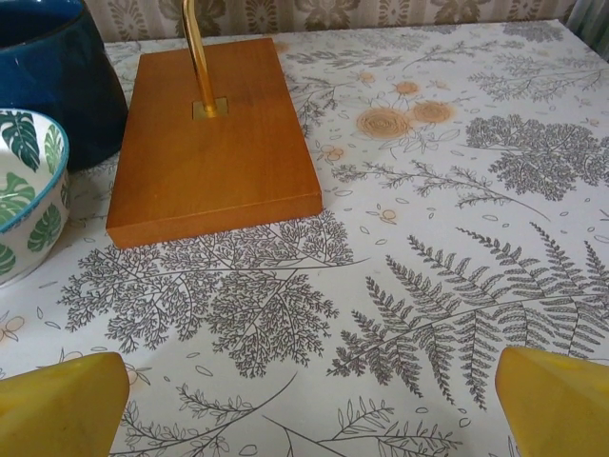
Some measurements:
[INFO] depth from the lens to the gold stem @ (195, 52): 236 mm
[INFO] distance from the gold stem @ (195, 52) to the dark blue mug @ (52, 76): 83 mm
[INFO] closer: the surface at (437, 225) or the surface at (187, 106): The surface at (437, 225)
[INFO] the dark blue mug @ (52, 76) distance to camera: 211 mm
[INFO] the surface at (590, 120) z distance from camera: 277 mm
